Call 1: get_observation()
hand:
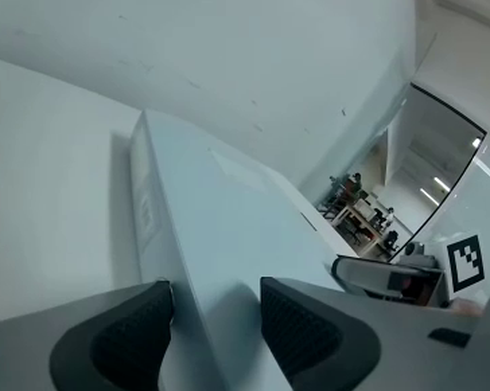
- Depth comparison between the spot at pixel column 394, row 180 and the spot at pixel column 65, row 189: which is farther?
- The spot at pixel column 394, row 180.
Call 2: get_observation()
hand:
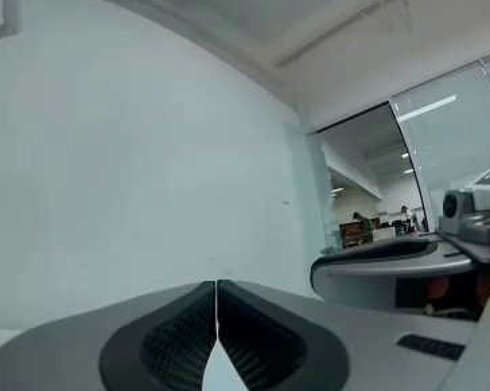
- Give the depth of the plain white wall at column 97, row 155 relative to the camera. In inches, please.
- 25.2 in.
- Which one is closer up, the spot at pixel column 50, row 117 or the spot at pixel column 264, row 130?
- The spot at pixel column 50, row 117.
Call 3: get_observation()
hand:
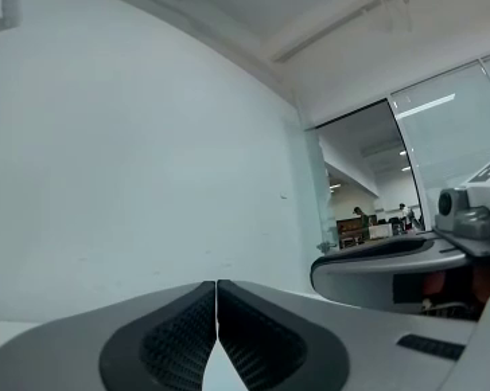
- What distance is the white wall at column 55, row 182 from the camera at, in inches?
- 20.4 in.
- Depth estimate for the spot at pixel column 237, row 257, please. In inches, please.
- 42.8 in.
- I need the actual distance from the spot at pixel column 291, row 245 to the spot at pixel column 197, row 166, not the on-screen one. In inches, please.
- 36.8 in.
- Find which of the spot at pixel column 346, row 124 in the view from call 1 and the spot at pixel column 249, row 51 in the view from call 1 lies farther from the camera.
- The spot at pixel column 346, row 124 in the view from call 1.
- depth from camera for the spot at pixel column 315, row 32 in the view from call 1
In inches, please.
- 26.9 in.
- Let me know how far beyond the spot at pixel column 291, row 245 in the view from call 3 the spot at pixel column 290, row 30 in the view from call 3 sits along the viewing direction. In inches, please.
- 10.1 in.
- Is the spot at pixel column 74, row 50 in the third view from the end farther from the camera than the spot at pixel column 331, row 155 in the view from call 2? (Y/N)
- N.
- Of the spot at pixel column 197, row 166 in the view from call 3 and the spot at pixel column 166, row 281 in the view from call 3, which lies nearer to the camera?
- The spot at pixel column 166, row 281 in the view from call 3.
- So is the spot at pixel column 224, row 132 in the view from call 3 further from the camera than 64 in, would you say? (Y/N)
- N.
